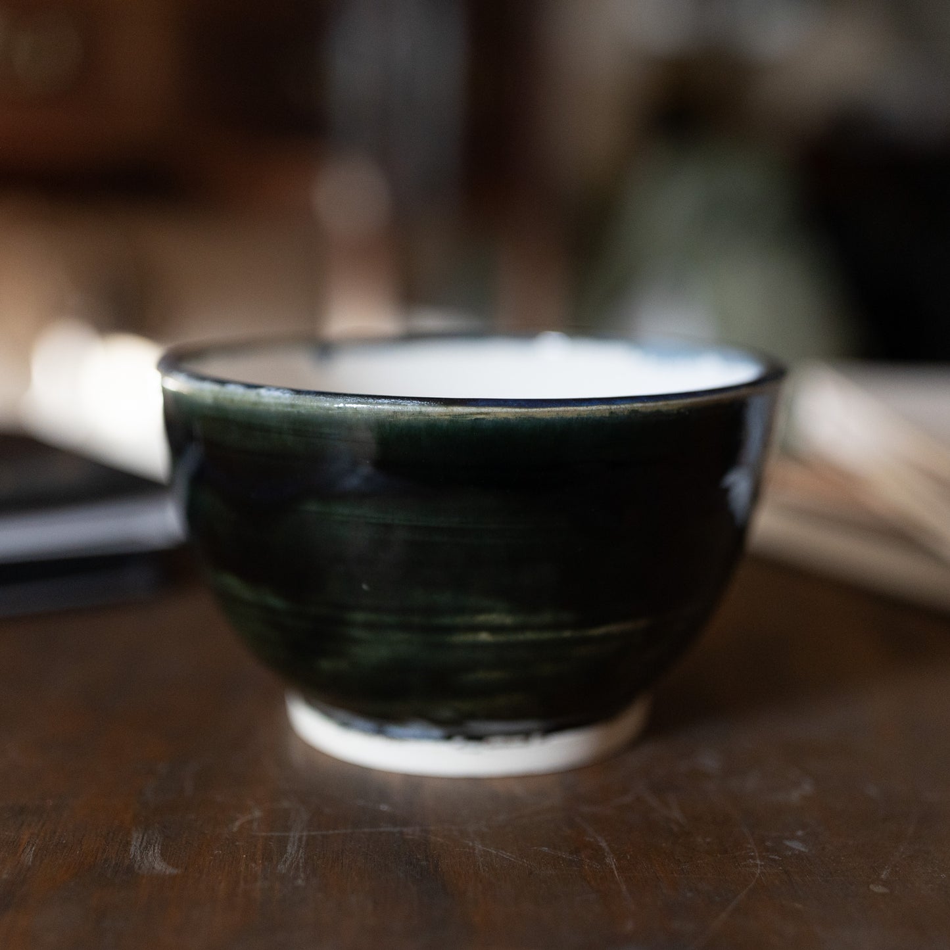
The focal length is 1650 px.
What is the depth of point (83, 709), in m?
0.401
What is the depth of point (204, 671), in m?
0.428
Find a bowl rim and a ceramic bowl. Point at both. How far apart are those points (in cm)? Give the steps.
Bowl rim: pixel (319, 396), depth ≈ 32.5 cm
Ceramic bowl: pixel (469, 528), depth ≈ 32.9 cm
Offset in the image plane ≈ 3.9 cm
Depth offset = 32.9 - 32.5 = 0.4 cm
Straight-line distance = √(offset in the image plane² + depth offset²) = √(3.9² + 0.4²) = 3.9 cm
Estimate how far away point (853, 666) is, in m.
0.439
